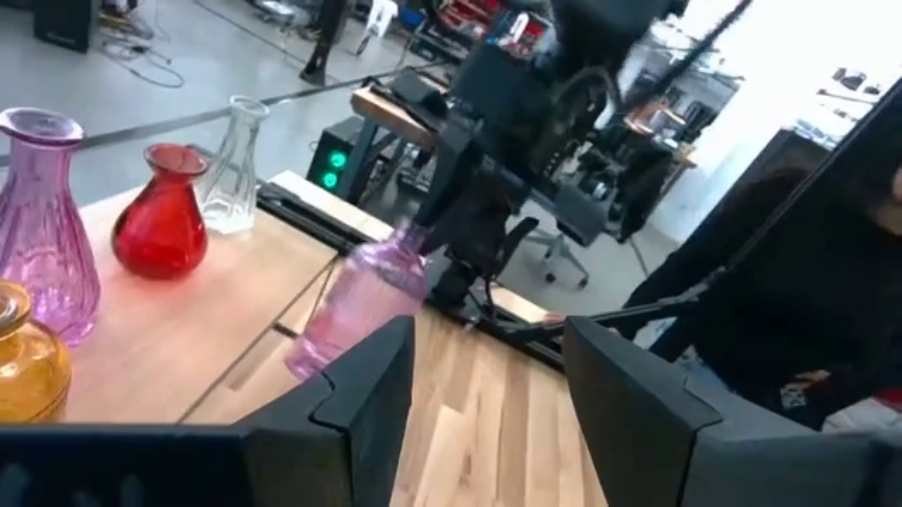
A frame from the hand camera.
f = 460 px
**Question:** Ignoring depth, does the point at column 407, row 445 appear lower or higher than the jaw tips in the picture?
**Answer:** Lower

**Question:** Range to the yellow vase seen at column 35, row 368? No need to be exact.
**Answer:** 184 mm

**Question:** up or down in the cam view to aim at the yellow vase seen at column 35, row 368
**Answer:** Down

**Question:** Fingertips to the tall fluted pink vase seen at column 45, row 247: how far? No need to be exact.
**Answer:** 293 mm

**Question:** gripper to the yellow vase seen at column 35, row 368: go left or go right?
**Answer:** Left

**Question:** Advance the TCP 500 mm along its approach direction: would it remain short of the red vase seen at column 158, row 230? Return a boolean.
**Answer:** False

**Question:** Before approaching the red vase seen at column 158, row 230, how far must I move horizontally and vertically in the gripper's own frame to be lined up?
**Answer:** Left: 242 mm / down: 45 mm

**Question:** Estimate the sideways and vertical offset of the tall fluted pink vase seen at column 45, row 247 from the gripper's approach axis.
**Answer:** Left: 249 mm / down: 29 mm

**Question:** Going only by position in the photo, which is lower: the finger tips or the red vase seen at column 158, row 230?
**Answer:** The finger tips

